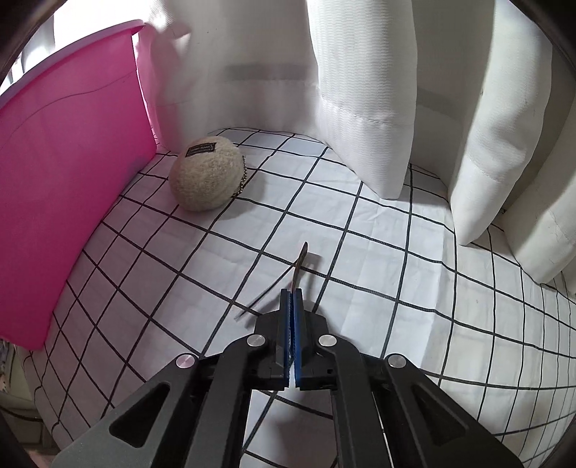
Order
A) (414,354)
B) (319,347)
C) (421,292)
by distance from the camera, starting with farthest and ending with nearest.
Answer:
(421,292), (414,354), (319,347)

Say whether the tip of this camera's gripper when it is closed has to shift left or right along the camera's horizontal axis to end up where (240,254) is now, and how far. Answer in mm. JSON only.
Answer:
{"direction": "left", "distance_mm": 35}

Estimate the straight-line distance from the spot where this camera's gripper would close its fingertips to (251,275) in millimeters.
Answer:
33

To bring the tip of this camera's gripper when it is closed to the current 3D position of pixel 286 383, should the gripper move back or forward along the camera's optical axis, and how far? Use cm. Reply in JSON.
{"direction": "back", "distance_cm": 6.4}

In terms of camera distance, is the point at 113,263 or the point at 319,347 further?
the point at 113,263

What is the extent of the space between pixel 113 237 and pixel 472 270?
1.045ft

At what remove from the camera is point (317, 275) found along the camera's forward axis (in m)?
0.138

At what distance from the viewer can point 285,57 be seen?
169 millimetres

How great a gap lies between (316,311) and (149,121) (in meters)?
0.288

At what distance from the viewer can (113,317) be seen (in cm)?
12.1

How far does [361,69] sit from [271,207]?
0.400ft

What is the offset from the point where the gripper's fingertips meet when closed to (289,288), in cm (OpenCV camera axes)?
(-0.1, -1.0, 0.4)

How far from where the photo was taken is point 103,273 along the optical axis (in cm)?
14.2

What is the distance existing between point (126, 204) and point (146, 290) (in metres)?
0.119

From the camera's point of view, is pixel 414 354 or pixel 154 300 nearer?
pixel 414 354

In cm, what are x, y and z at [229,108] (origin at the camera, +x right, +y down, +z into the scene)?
(-7.8, -17.9, 24.1)

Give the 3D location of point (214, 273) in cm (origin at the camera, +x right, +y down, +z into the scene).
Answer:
(-5.0, 1.9, 14.1)

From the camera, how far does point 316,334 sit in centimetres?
8.5

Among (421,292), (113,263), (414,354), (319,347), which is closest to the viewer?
(319,347)

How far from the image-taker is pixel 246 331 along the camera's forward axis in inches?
4.70

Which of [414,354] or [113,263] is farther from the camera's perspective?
[113,263]

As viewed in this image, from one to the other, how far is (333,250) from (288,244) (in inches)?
1.21

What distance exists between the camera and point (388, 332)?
0.372 feet

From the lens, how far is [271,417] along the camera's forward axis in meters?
0.091

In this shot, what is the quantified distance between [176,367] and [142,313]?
0.299 feet

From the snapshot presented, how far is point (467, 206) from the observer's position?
125 mm

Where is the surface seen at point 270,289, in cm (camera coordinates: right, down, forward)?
(-1.2, 2.7, 13.4)
